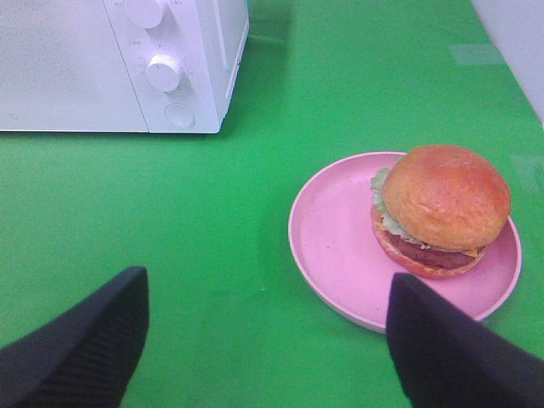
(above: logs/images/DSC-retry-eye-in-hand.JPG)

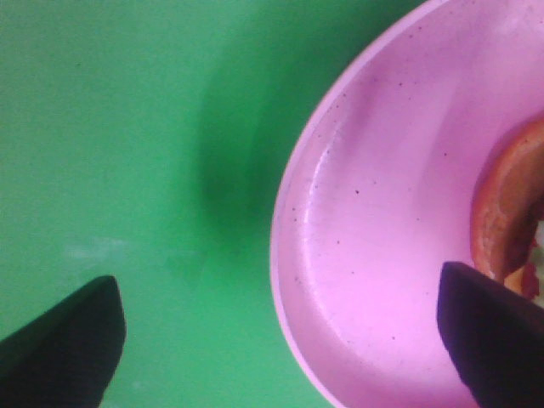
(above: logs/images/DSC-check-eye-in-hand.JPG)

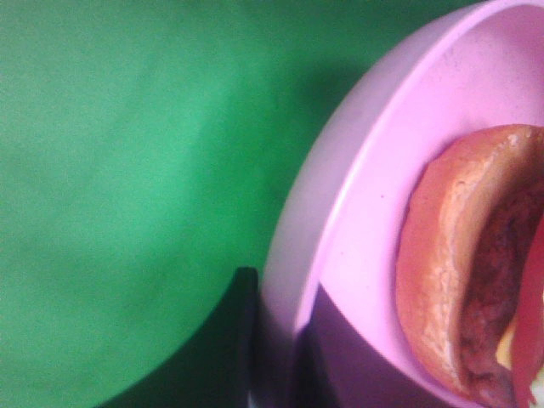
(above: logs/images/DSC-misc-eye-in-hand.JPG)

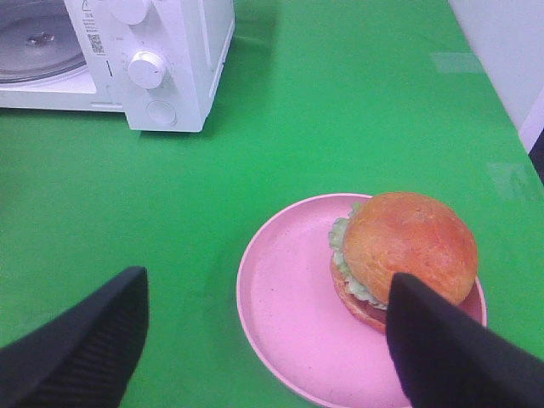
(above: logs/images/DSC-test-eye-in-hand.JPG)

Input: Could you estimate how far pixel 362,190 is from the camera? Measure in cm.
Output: 47.6
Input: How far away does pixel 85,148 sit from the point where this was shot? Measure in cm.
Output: 54.4
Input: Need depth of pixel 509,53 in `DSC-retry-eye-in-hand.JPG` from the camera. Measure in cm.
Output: 63.7
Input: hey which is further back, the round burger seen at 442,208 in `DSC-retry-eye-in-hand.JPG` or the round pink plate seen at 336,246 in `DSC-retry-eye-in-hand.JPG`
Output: round pink plate
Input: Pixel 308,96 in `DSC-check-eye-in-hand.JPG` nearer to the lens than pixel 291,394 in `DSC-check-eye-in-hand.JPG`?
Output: Yep.
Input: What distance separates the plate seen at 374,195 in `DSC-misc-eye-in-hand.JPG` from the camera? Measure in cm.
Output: 14.3
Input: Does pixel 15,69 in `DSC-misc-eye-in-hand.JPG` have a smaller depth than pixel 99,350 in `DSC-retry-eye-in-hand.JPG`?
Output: Nope.
